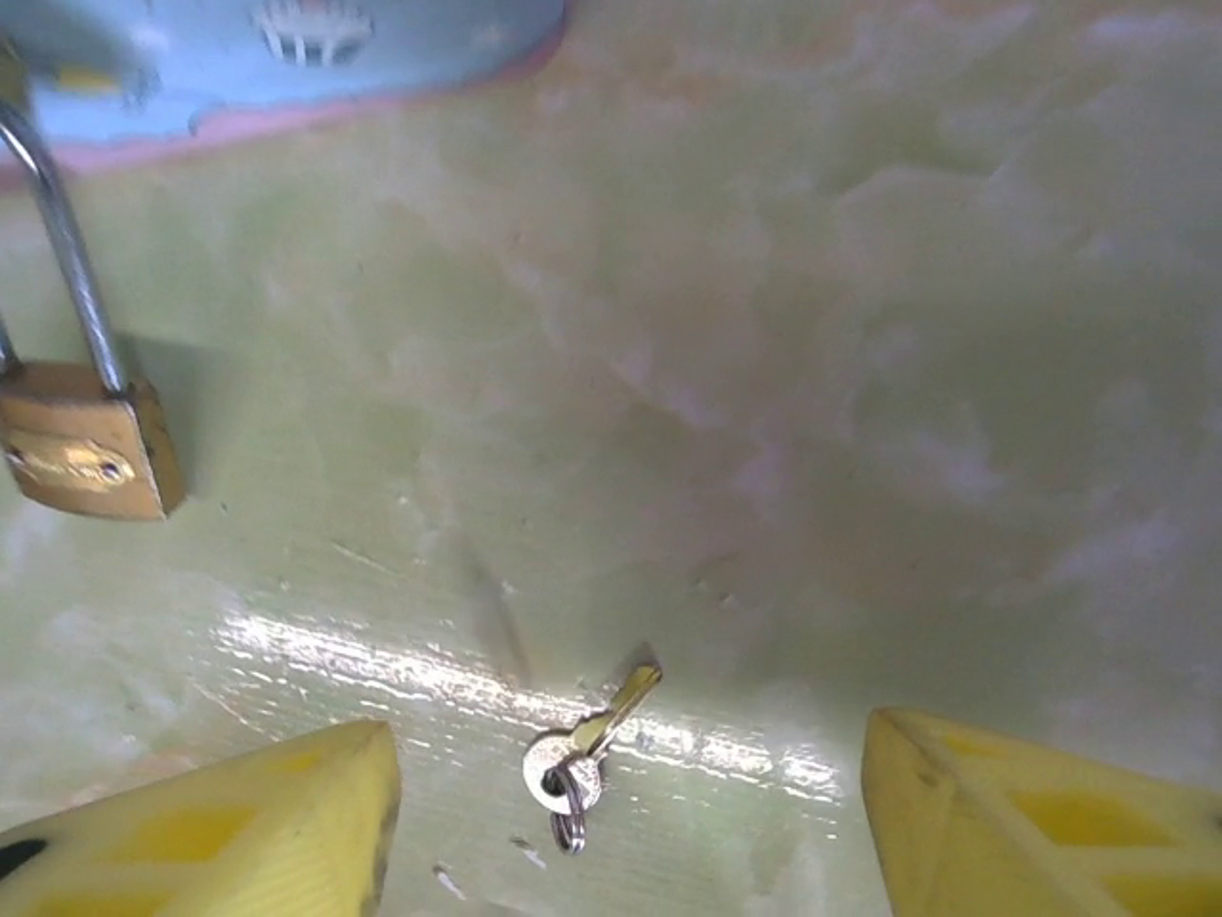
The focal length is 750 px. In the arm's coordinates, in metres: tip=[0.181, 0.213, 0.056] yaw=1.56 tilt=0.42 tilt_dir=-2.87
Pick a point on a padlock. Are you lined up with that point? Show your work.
Padlock: at (86, 444)
Spot straight below the gripper: (659, 646)
Offset right in the picture ≈ -0.098 m
Offset up in the picture ≈ 0.041 m
Picture right, in the arm's axes = (cos(yaw), sin(yaw)) = (cos(1.56), sin(1.56)) = (0.011, 1.000)
Picture up, in the arm's axes = (-sin(yaw), cos(yaw)) = (-1.000, 0.011)
Move = offset right × picture right + offset up × picture up = -0.098 × (0.011, 1.000) + 0.041 × (-1.000, 0.011) = (-0.042, -0.098) m
Goal = tip + move = (0.181, 0.213) + (-0.042, -0.098) = (0.139, 0.115) m
Distance to move = √((-0.042)² + (-0.098)²) = 0.107 m
Lined up (within 0.02 m)? 0.107 ≥ 0.02, so no
